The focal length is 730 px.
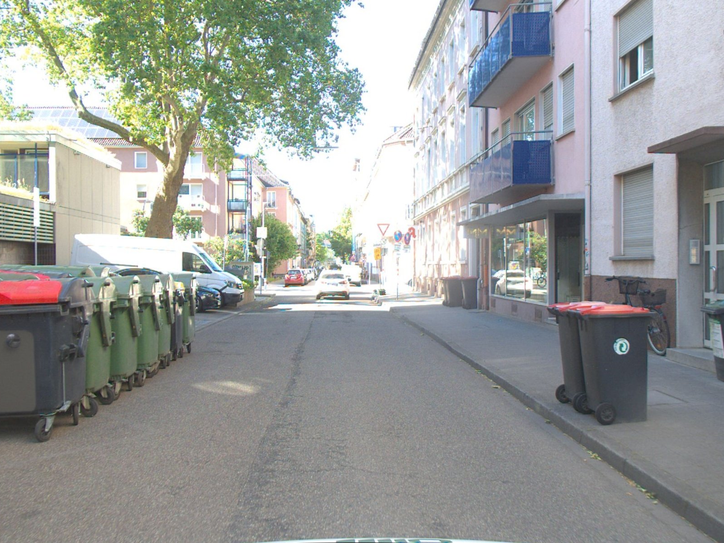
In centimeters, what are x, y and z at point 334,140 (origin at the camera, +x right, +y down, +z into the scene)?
(-151, -676, 3967)

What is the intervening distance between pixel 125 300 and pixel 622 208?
891cm

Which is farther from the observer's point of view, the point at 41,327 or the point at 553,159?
the point at 553,159

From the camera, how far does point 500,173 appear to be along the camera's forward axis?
59.7 feet

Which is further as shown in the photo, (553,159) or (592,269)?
(553,159)

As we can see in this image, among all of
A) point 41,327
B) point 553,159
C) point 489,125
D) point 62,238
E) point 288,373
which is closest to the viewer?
point 41,327

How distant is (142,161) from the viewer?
2656 inches

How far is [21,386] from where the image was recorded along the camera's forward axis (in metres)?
6.60

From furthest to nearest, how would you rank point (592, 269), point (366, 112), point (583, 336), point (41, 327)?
point (366, 112)
point (592, 269)
point (583, 336)
point (41, 327)

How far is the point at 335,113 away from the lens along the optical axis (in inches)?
1362

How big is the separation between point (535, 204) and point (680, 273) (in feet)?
16.5

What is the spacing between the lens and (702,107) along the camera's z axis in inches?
399

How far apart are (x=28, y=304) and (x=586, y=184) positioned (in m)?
11.1

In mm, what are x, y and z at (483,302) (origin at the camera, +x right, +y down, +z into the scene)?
(4066, 1003, 24554)

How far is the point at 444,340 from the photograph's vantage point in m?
15.3

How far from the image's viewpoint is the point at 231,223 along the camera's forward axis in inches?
2792

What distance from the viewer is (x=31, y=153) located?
3441 centimetres

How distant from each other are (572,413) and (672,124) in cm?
555

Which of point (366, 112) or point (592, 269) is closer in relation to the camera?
point (592, 269)

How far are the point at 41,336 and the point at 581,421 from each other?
5139 millimetres

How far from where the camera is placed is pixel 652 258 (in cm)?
1165

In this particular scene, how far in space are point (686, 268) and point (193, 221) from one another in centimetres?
5175

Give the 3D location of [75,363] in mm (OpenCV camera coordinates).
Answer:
(-2771, 842, 7041)
